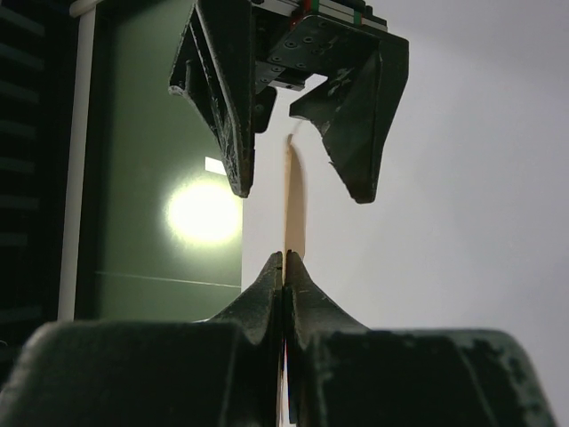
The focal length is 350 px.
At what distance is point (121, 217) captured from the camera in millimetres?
1787

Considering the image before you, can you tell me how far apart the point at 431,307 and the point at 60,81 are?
2295mm

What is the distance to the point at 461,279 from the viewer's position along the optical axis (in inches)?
24.60

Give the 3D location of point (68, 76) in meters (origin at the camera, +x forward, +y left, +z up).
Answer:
(2.023, 1.302, 0.812)

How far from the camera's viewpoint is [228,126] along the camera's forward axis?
0.158m

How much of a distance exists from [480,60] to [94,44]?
2144 mm

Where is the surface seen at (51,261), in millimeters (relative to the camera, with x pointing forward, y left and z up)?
(2034, 1408, -275)

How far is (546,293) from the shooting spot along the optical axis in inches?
21.97

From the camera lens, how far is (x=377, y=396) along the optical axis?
0.097 feet

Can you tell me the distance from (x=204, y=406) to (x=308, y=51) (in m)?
0.189

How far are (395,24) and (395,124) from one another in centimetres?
21.4

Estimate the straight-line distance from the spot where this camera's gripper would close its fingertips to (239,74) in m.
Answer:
0.079

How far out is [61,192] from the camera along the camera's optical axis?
2059mm

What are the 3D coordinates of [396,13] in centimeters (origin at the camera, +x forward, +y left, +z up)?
(71.7, -22.1, 41.7)

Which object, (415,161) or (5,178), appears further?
(5,178)

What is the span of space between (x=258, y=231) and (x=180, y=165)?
89.2cm

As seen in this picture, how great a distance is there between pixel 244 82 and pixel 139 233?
172.7cm

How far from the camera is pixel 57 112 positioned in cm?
201.4

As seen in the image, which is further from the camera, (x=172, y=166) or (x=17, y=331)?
(x=17, y=331)

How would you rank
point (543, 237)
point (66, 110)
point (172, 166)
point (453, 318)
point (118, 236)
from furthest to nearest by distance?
point (66, 110) > point (118, 236) > point (172, 166) > point (453, 318) > point (543, 237)

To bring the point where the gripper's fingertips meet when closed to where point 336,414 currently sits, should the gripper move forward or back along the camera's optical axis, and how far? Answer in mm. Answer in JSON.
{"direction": "back", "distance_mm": 118}

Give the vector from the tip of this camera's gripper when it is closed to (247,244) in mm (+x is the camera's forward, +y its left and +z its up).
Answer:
(695, 100, -52)

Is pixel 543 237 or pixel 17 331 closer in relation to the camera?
pixel 543 237

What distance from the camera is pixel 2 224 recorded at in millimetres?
1836

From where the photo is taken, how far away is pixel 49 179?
2.025 m

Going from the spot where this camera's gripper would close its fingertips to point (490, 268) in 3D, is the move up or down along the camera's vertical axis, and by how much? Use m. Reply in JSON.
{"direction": "down", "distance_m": 0.074}

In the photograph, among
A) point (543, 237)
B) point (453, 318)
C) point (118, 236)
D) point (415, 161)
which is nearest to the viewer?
point (543, 237)
